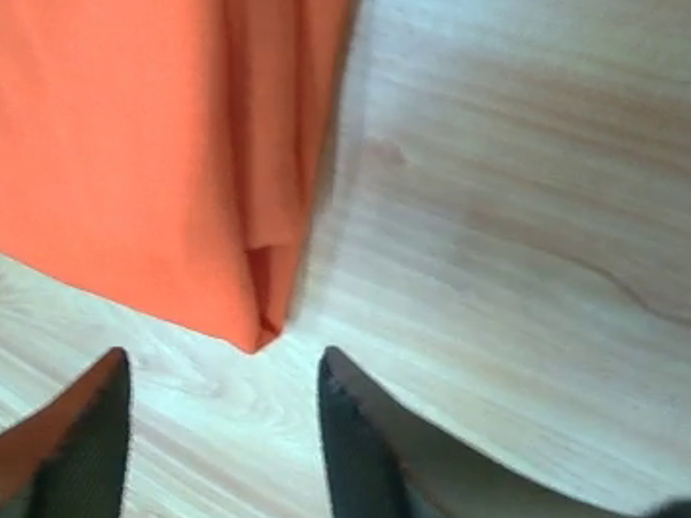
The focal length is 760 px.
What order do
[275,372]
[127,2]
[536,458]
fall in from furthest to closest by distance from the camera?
[275,372] → [536,458] → [127,2]

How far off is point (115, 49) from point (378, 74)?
52mm

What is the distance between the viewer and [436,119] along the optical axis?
0.150 meters

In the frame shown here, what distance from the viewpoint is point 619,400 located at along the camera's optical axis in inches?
6.41

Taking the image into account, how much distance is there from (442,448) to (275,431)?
13.2 cm

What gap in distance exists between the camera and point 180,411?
0.241 meters

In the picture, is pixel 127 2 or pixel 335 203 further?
pixel 335 203

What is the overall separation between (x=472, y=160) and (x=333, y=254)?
0.043 metres

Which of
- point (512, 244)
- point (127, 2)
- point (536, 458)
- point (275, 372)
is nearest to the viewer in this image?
point (127, 2)

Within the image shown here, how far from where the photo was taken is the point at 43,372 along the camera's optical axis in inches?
10.72

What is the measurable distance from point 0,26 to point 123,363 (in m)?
0.078

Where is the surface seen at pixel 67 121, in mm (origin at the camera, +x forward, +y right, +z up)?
(160, -61, 30)

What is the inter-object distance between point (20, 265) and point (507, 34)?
0.180 metres

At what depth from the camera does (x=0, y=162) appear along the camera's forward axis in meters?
0.177

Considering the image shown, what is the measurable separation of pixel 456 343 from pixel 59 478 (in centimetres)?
10.8

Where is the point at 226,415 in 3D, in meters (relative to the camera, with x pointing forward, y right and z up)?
(0.230, -0.037, -0.048)

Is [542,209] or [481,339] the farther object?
[481,339]

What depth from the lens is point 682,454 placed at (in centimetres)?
16.3

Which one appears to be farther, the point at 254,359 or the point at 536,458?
the point at 254,359

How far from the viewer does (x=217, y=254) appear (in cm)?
16.3

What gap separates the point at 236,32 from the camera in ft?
0.444

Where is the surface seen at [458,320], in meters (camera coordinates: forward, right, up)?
(0.172, 0.024, -0.014)

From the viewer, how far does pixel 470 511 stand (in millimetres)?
74
